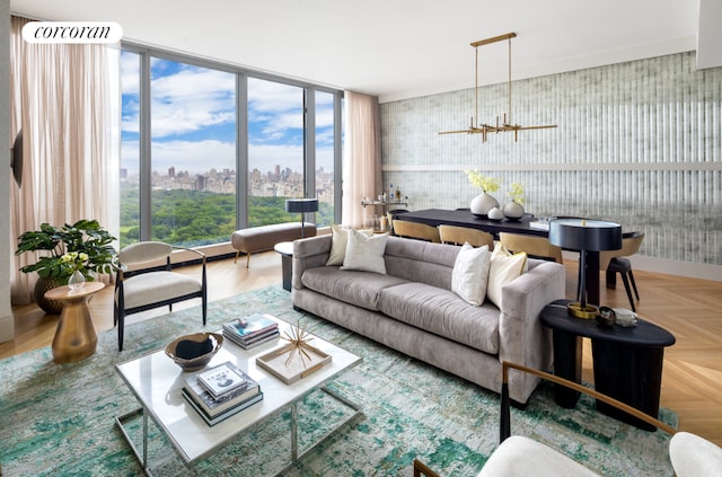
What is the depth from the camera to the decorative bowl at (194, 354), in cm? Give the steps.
Opposite edges: (164, 349), (219, 349)
Actual size across the line of sight ≈ 27.9 cm
Size in pixels = 219 - 164 = 55 px
Focal length ≈ 390 px
Distance from the camera = focal length × actual size / size in pixels = 390 × 27.9 / 55 = 197.8 cm
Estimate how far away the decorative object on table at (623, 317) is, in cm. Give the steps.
Opposite edges: (615, 318), (637, 318)
Actual size across the line of sight ≈ 12.0 cm
Size in pixels = 637 - 615 = 22 px
Distance from the camera = focal length × actual size / size in pixels = 390 × 12.0 / 22 = 212.7 cm
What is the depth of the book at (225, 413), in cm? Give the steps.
Opposite edges: (181, 395), (263, 397)
Actual size across the line of sight ≈ 34.7 cm
Size in pixels = √((263 - 181)² + (397 - 395)²) = 82 px
Distance from the camera = focal length × actual size / size in pixels = 390 × 34.7 / 82 = 165.0 cm
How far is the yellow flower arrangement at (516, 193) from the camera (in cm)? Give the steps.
Opposite edges: (516, 182), (516, 203)
Actual size across the line of sight ≈ 24.4 cm
Size in pixels = 203 - 182 = 21 px
Distance from the camera = focal length × actual size / size in pixels = 390 × 24.4 / 21 = 453.1 cm
